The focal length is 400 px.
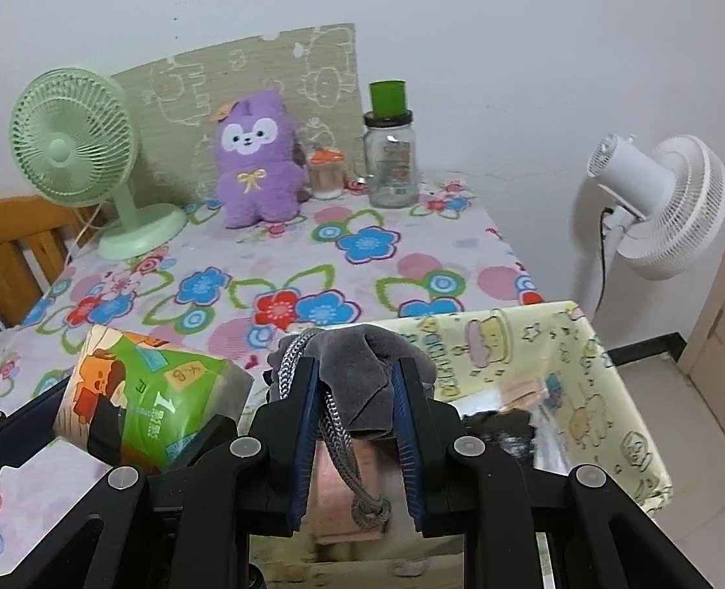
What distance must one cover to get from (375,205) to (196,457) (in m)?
0.531

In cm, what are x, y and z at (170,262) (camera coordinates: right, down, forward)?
(-27.8, -4.3, 53.5)

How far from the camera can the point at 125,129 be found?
437 mm

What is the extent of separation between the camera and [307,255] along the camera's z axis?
51.0 cm

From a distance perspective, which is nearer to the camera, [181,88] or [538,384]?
[538,384]

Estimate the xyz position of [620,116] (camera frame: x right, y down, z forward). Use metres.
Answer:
(0.534, -0.355, 0.638)

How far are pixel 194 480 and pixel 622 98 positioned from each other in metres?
0.892

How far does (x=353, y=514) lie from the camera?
0.661ft

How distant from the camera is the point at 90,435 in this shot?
11.8 centimetres

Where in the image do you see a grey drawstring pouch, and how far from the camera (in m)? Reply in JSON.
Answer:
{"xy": [358, 364], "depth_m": 0.121}

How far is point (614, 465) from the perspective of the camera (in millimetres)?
176

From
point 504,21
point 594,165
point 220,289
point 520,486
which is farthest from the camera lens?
point 594,165

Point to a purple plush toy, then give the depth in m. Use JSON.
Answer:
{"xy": [254, 162], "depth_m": 0.556}

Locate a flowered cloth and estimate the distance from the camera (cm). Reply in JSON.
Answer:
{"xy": [293, 279], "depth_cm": 46.7}

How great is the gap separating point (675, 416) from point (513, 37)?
1.175m

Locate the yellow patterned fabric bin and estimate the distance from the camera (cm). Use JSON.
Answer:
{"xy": [606, 396], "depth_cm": 19.2}

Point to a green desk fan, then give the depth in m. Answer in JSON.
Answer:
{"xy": [79, 155], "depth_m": 0.415}

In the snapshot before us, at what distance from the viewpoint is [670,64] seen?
55.5cm

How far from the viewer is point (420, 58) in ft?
1.908

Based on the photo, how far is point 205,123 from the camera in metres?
0.622

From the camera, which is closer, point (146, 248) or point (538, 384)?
point (538, 384)

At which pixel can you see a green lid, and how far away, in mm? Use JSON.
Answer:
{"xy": [388, 99], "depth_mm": 499}

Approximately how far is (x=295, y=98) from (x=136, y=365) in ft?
1.973
